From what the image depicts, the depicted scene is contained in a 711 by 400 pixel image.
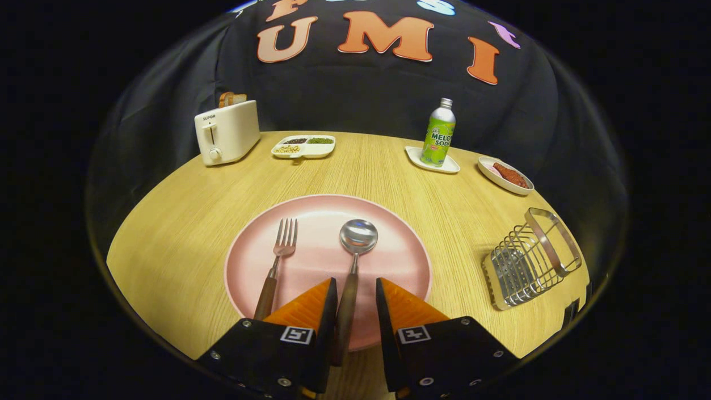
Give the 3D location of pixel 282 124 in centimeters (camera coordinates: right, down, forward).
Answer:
(-31.6, -38.1, 70.7)

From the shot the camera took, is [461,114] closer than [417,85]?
No

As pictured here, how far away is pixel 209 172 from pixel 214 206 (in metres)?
0.170

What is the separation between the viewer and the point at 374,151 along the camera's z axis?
18.79 inches

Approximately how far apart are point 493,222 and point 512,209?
0.108 metres

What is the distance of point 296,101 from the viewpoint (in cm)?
63.1

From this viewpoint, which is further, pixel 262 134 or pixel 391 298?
pixel 262 134

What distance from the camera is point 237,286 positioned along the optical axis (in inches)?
4.72

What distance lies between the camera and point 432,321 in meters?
0.070

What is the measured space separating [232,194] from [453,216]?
1.206 feet

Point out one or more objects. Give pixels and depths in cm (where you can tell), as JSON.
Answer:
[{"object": "oval dish", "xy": [491, 169]}, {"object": "wire cutlery holder", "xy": [531, 261]}, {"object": "green soda bottle", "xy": [438, 134], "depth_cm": 35.8}, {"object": "spoon", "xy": [358, 236], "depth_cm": 19.6}, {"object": "fork", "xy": [280, 251], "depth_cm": 17.5}, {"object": "pink plate", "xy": [386, 221], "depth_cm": 21.7}]

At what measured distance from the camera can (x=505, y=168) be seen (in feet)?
1.394

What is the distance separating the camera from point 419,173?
383 mm

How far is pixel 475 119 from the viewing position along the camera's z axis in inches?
22.77

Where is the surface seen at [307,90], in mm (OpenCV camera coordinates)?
(-190, -500, 596)

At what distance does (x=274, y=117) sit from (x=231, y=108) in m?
0.450

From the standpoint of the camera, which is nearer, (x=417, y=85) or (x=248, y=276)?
(x=248, y=276)

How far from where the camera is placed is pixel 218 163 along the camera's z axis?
34.7 cm
